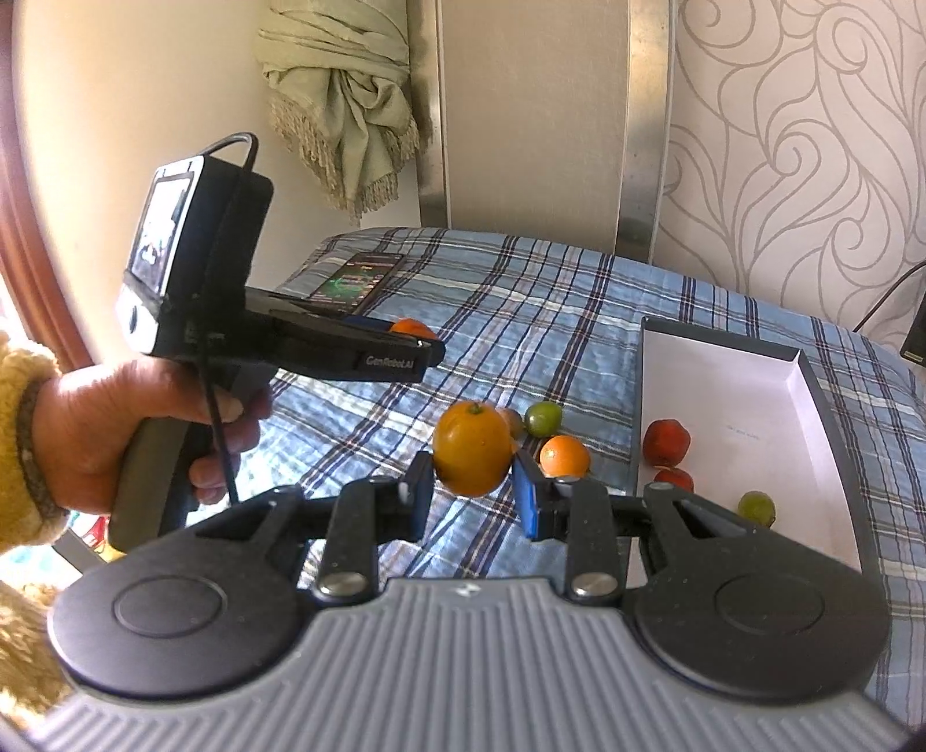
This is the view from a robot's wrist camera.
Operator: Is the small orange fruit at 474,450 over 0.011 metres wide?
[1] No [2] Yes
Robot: [2]
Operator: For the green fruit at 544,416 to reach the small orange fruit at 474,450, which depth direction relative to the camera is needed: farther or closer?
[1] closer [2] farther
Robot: [1]
